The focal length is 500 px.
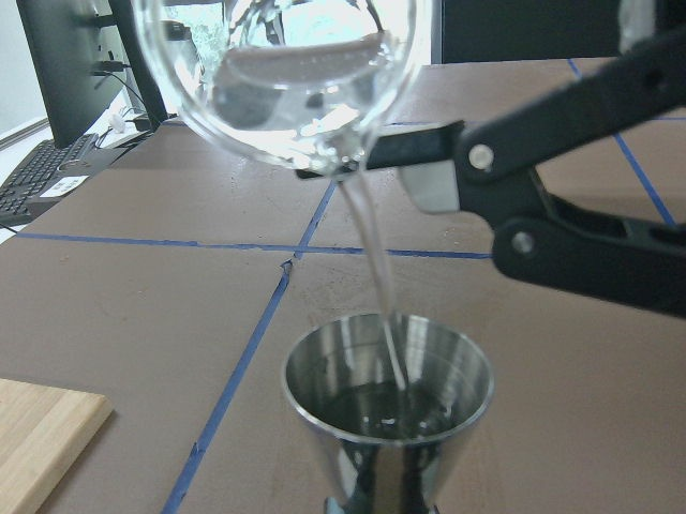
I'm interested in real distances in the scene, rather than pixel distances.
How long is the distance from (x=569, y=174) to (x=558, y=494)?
0.462m

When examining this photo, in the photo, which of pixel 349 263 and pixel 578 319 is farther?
pixel 349 263

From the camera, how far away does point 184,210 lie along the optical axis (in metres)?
0.675

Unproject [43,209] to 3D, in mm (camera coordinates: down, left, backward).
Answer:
(-84, 500, -828)

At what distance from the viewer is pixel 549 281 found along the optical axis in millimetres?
141

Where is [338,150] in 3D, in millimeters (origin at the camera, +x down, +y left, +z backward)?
(-35, 2, -158)

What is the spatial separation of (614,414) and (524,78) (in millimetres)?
842

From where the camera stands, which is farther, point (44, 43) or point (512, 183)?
point (44, 43)

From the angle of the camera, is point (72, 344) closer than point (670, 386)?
No

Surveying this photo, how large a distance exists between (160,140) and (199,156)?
5.61 inches

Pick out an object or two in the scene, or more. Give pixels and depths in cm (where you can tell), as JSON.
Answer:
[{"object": "steel jigger", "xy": [388, 402], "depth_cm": 22.6}, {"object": "glass cup", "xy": [281, 75]}]

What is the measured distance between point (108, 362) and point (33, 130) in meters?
1.210

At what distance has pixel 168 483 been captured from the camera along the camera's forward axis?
339 mm

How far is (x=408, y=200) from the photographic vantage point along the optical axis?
635mm

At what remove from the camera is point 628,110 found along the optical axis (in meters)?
0.117

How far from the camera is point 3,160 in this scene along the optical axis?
1.201 meters

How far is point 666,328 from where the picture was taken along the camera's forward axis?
1.356 ft

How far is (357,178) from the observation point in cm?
19.7
